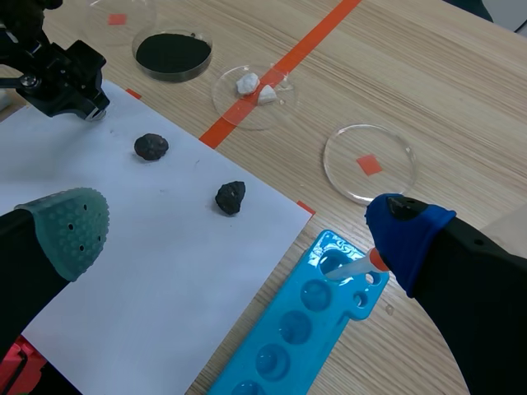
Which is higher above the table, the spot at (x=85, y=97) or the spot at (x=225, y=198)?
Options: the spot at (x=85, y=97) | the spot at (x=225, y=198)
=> the spot at (x=85, y=97)
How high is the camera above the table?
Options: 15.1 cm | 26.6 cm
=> 26.6 cm
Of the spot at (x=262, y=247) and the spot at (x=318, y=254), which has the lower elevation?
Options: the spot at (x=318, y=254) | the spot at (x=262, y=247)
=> the spot at (x=262, y=247)
